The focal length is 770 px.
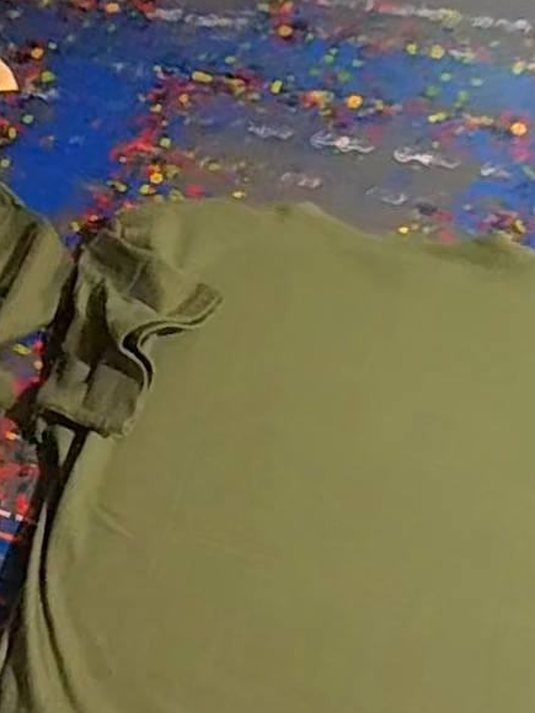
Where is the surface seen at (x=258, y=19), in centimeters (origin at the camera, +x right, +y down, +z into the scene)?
(-1.1, -33.4, 79.7)

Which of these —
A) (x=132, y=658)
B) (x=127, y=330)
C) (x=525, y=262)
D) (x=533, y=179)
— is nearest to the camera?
(x=132, y=658)

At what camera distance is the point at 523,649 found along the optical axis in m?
0.484

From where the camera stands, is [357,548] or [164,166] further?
[164,166]

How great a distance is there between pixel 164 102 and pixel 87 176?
0.107 metres

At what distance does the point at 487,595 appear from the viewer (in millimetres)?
505

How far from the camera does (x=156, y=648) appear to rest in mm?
502

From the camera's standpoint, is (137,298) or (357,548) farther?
(137,298)

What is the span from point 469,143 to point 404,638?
0.440 m

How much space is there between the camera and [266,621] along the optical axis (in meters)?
0.514

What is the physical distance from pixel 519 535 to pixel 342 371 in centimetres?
17.1

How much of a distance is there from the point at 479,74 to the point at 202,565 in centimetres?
52.2

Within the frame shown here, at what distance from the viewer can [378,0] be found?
79.8 cm

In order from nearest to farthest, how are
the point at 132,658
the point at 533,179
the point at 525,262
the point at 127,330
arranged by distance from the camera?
the point at 132,658 < the point at 127,330 < the point at 525,262 < the point at 533,179

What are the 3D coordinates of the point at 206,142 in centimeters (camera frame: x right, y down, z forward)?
(-5.9, -19.6, 72.6)

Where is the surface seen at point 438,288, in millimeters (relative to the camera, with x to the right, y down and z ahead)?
(130, -50, 614)

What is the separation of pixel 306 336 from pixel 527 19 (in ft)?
1.368

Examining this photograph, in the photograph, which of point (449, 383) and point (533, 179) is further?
point (533, 179)

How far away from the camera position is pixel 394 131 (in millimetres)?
728

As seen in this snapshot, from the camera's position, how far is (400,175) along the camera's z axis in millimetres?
704

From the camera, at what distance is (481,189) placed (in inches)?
27.38

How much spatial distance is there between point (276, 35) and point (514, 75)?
228 millimetres

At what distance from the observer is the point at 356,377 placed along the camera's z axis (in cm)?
59.4
